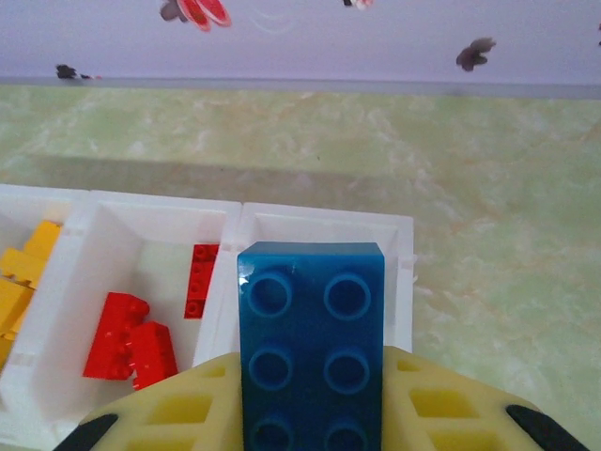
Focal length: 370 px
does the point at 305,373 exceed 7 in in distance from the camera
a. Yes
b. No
b. No
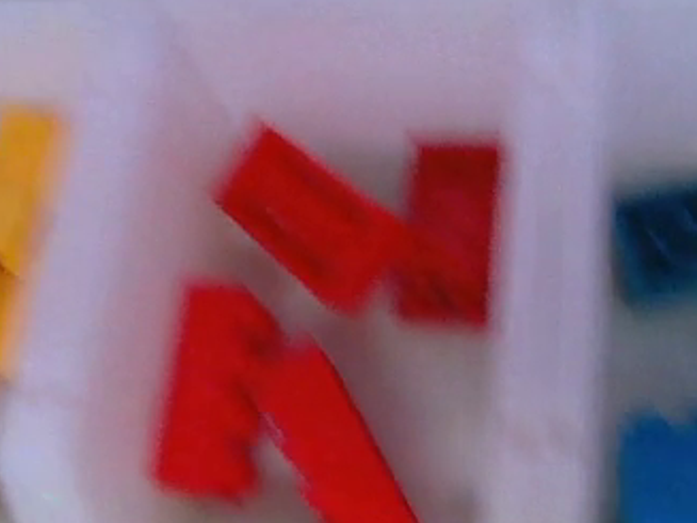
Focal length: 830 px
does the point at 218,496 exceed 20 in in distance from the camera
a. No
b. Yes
a. No
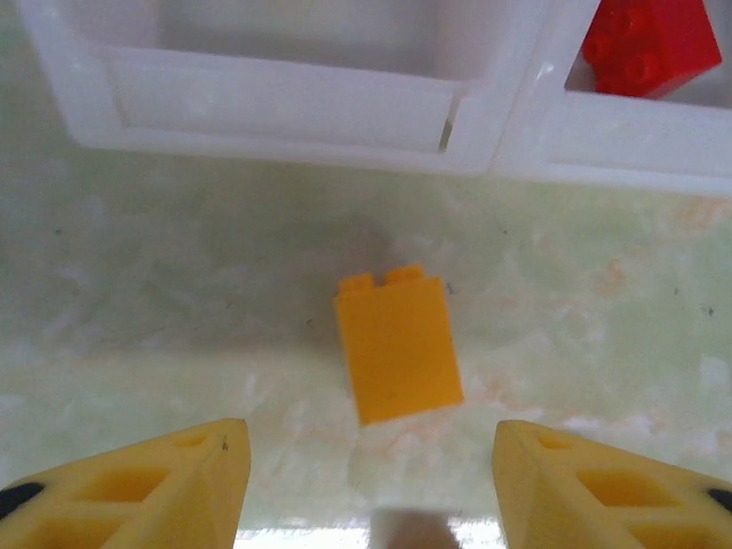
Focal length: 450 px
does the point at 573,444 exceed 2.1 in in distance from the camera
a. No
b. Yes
b. Yes
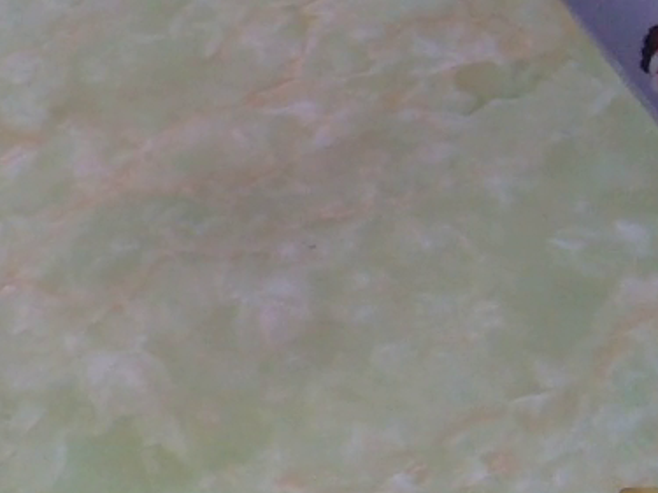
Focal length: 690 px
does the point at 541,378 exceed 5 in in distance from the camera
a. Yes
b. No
a. Yes
